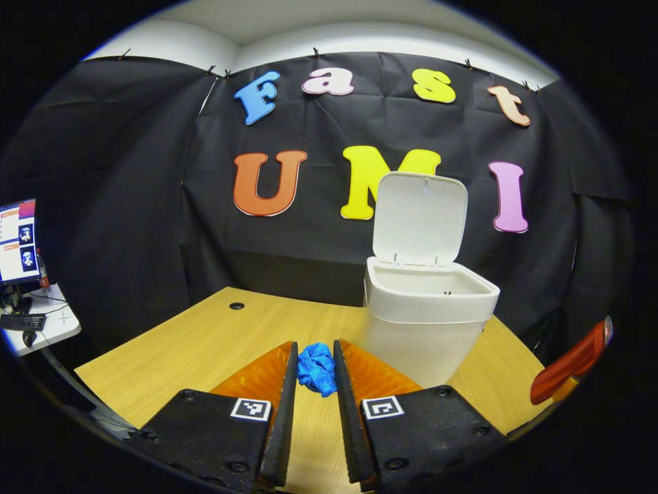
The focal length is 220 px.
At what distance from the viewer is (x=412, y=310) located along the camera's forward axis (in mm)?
218

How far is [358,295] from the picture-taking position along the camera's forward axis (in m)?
0.755

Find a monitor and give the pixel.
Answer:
(9,240)

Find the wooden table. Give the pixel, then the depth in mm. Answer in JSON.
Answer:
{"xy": [189, 350], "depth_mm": 386}

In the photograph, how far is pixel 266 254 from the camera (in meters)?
0.764

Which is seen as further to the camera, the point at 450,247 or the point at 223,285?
the point at 223,285

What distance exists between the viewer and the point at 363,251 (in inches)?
28.76

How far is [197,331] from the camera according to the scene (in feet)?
1.539

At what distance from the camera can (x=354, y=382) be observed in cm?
8.3

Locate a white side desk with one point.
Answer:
[64, 323]

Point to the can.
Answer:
(570, 363)

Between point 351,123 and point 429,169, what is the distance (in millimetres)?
332

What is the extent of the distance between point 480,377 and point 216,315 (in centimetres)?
74.3

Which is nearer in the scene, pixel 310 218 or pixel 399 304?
pixel 399 304

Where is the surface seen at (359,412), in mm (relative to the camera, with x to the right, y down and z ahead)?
(13, 71, 60)

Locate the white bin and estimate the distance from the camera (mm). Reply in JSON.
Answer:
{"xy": [429, 312], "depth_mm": 215}

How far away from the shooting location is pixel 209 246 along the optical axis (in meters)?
0.787

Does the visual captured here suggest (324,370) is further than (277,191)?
No

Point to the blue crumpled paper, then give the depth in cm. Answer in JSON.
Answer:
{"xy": [316, 370], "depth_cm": 10.5}

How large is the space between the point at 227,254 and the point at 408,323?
738 mm

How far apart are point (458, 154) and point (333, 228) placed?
0.575 metres

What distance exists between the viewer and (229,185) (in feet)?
2.462

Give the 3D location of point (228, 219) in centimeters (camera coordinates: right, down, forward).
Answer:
(-37.8, -12.2, 76.1)
